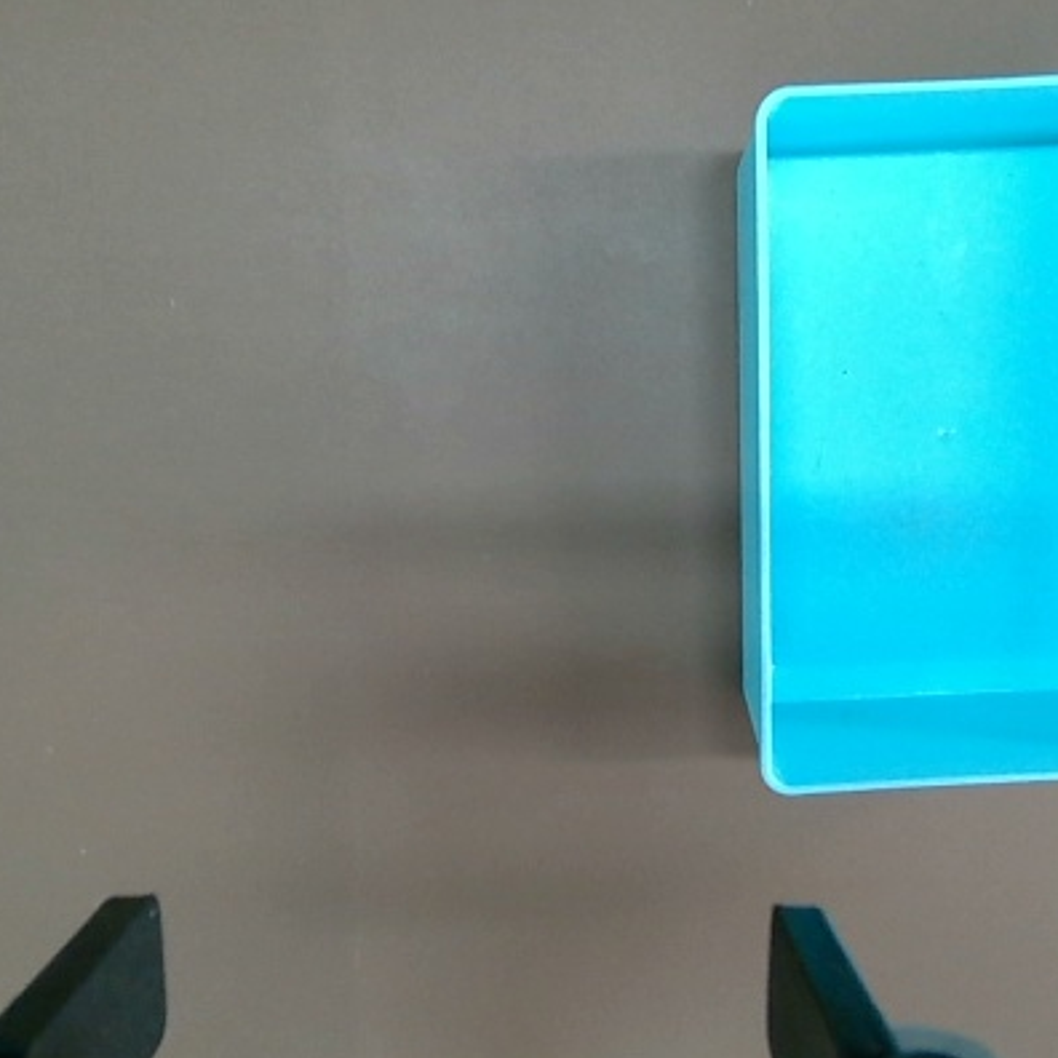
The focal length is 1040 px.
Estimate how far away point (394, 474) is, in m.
0.569
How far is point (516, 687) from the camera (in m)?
0.593
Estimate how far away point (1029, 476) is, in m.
0.566
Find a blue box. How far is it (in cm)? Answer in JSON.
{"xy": [1027, 289], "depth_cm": 54.7}
